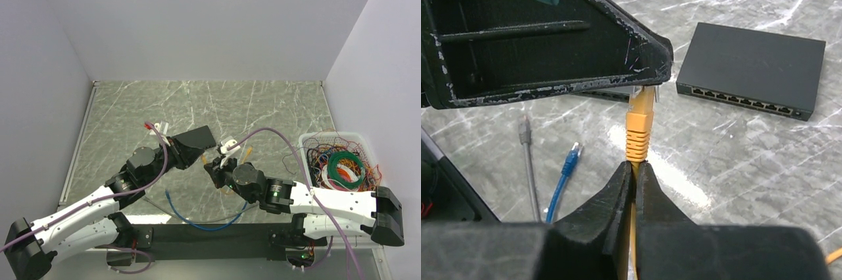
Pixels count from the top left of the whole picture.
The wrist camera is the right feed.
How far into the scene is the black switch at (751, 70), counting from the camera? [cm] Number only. 36.9
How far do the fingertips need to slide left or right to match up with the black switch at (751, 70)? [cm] right: 12.9
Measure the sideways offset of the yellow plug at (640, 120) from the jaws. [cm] right: 0.3
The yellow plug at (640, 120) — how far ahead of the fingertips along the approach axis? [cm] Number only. 0.5
